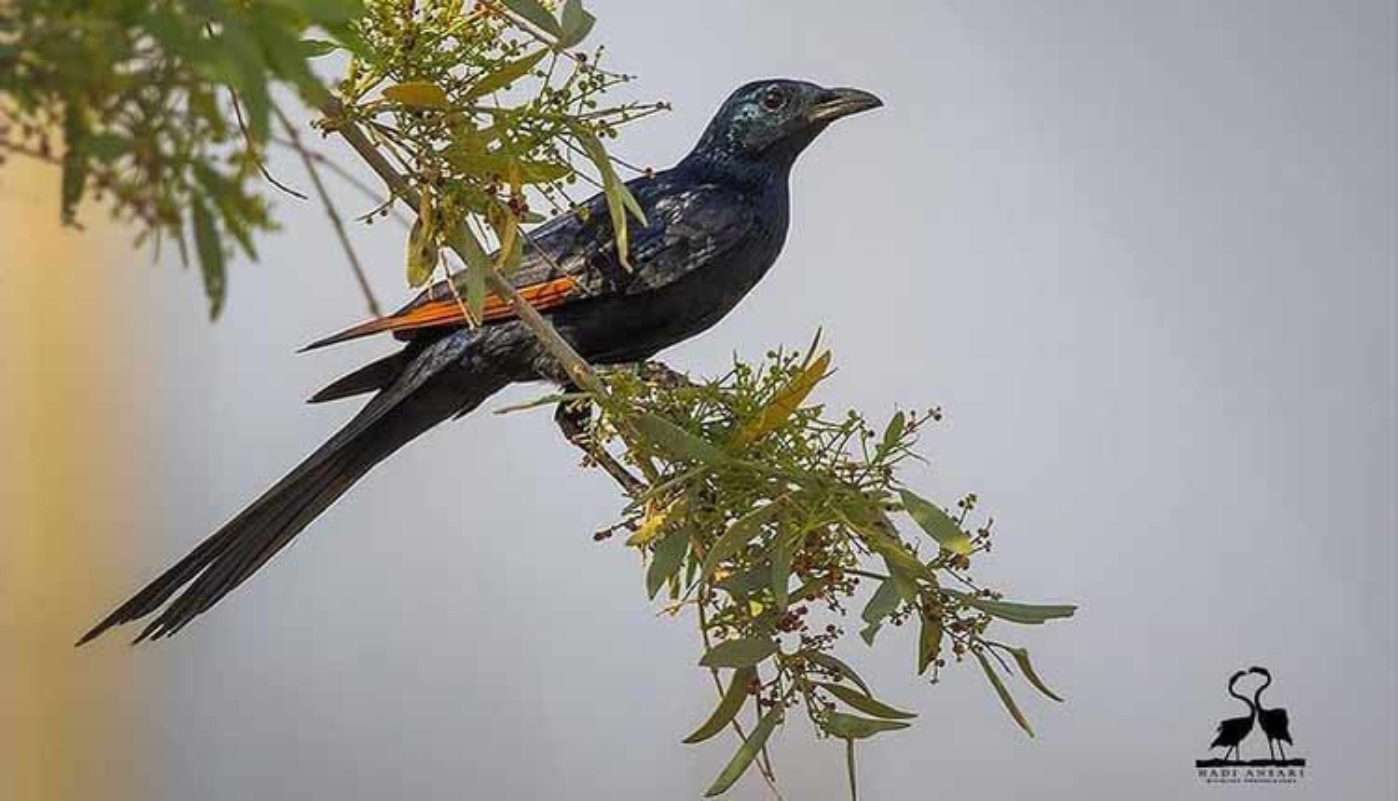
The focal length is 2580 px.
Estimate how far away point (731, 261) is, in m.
0.752
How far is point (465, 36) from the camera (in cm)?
56.0
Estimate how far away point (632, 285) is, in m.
0.730
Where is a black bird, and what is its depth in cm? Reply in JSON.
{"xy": [576, 298], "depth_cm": 72.0}
